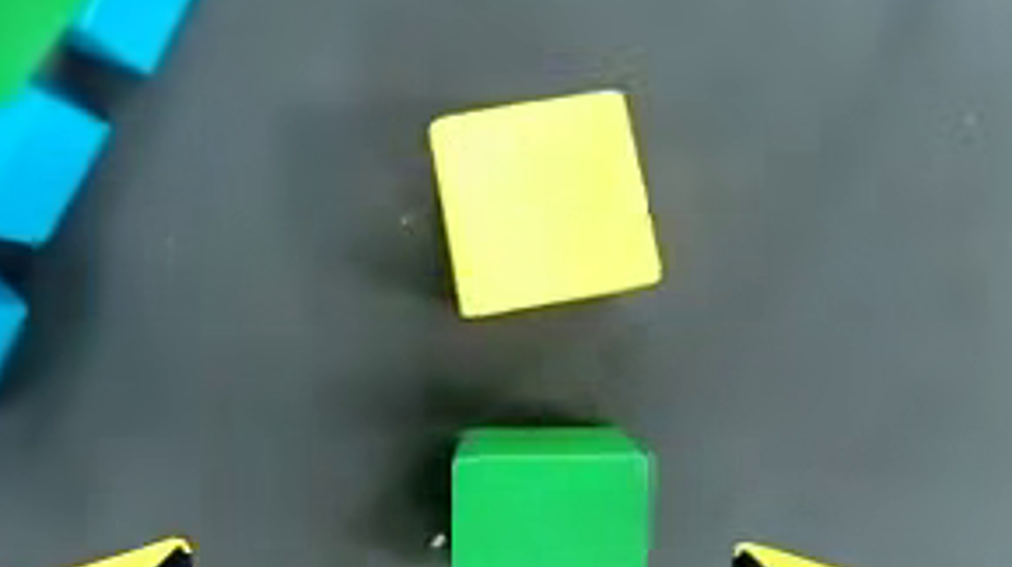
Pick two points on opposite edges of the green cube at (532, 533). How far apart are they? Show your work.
Actual span ≈ 3.0 cm
Edges: (449, 533), (649, 533)
Apparent span = 649 - 449 = 200 px
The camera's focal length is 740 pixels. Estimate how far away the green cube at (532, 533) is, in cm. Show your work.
Depth = focal length × actual span / apparent span = 740 × 3.0 / 200 = 11.1 cm
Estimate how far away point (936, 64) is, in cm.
13.5
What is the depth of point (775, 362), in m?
0.13
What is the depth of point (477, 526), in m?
0.11
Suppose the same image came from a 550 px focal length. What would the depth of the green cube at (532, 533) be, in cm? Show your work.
Depth = focal length × actual span / apparent span = 550 × 3.0 / 200 = 8.2 cm
